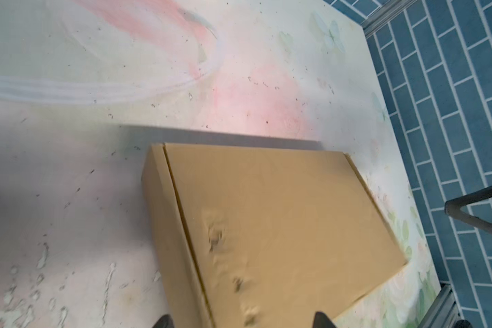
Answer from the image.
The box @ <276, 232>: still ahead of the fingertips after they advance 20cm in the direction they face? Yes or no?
No.
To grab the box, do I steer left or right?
Right.
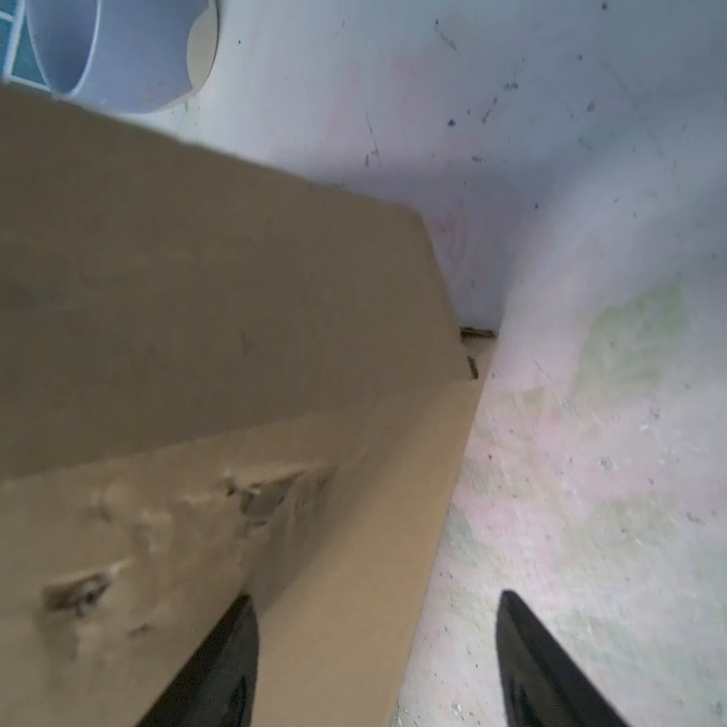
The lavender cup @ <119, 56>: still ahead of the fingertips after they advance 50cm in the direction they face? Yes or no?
No.
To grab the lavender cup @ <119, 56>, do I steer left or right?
Left.
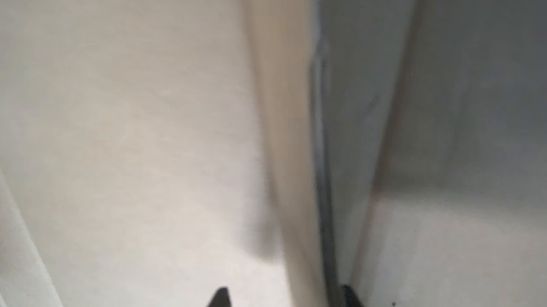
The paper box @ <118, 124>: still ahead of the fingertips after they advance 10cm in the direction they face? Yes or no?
No.
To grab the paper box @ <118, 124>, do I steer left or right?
Left.
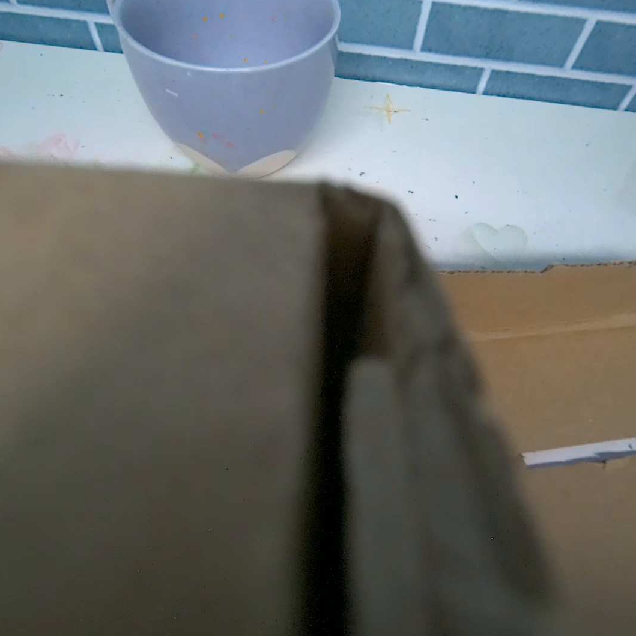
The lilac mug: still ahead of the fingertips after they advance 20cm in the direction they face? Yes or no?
Yes.
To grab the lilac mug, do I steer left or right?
Left.
